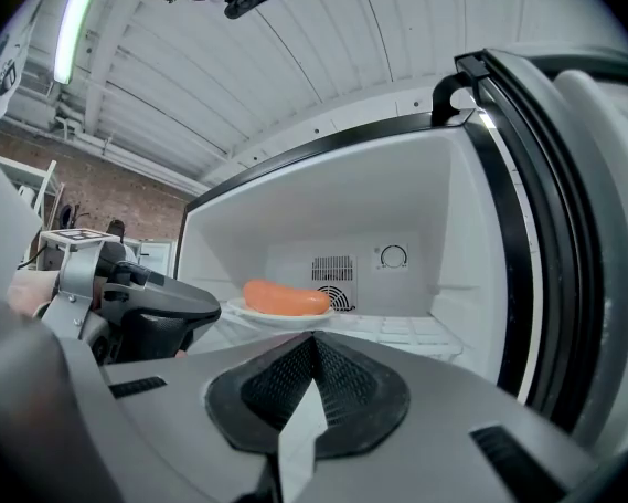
What's the depth of pixel (174, 173) in this frame?
Options: 4.11m | 1.89m
Answer:
1.89m
Give me the range from the camera to pixel (185, 184).
Options: 1.11m | 4.08m | 2.13m
Answer:
2.13m
Guess how far pixel (299, 240) is from the lens.
Options: 0.36m | 0.79m
Answer:
0.36m
